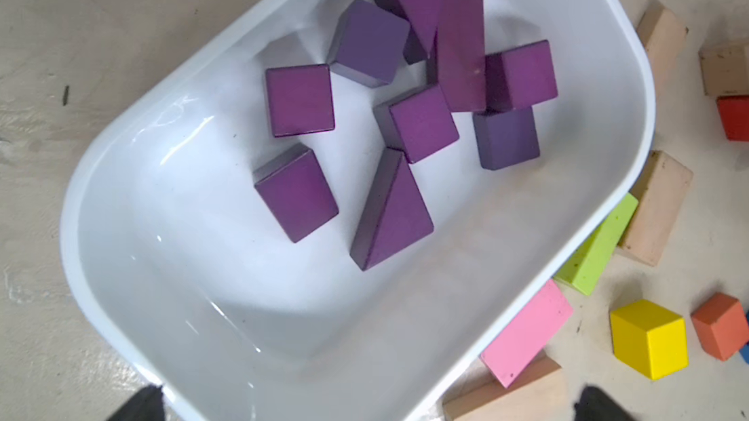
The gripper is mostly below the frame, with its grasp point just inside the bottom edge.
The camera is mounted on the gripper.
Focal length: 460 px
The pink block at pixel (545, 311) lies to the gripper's right.
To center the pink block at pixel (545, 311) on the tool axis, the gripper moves 0.101 m to the right and 0.111 m down.
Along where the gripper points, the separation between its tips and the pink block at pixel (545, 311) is 0.134 m.
